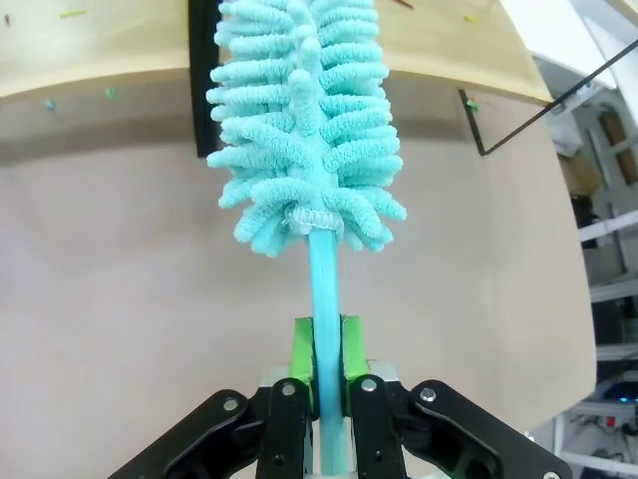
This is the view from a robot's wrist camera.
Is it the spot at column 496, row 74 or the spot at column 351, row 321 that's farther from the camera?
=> spot at column 496, row 74
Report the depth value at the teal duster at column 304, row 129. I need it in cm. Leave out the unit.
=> 11.9
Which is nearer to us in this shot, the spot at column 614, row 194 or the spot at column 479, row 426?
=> spot at column 479, row 426
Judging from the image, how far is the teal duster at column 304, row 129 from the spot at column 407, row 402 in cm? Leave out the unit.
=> 9.4
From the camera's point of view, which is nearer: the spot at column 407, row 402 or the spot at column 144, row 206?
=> spot at column 407, row 402
